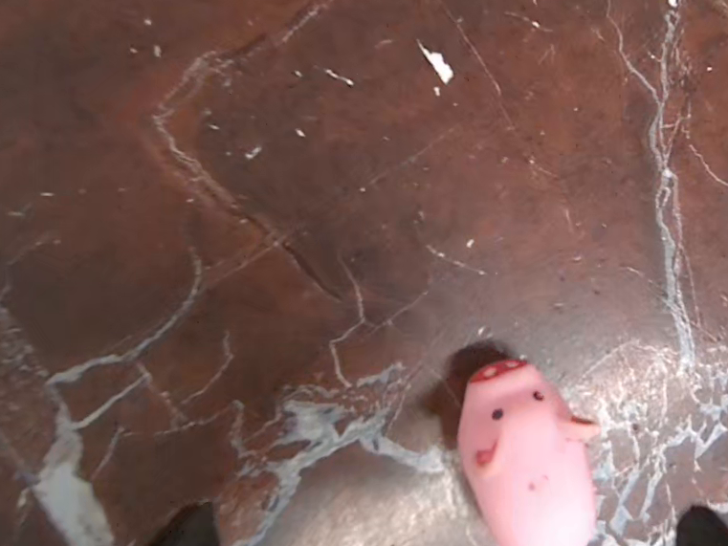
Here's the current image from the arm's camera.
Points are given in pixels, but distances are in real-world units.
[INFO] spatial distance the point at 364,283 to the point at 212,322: 4.0 centimeters
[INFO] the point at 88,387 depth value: 17.6 centimeters
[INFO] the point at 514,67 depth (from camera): 18.4 centimeters
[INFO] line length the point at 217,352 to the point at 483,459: 7.3 centimeters
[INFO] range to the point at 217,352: 17.8 centimeters
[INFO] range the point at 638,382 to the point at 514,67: 9.6 centimeters
